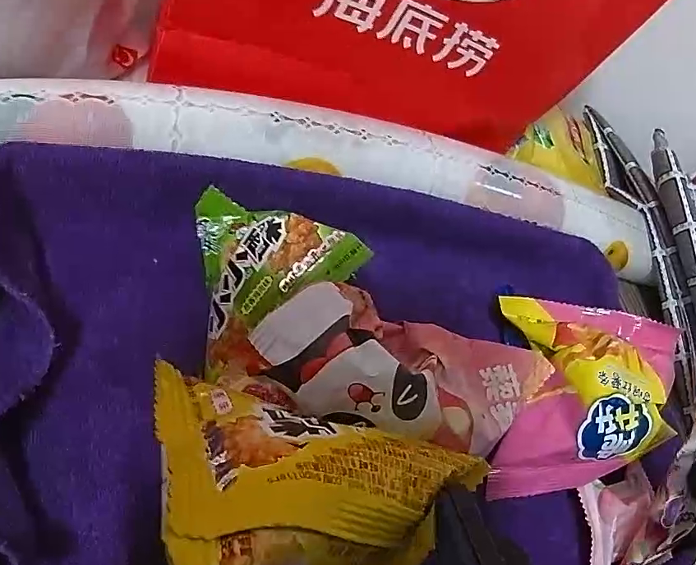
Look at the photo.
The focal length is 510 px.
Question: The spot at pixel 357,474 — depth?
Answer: 9.4 centimeters.

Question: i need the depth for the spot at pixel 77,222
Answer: 17.1 centimeters.

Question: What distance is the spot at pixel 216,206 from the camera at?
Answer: 19.1 centimeters.

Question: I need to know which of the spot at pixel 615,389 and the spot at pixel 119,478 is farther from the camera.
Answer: The spot at pixel 615,389.

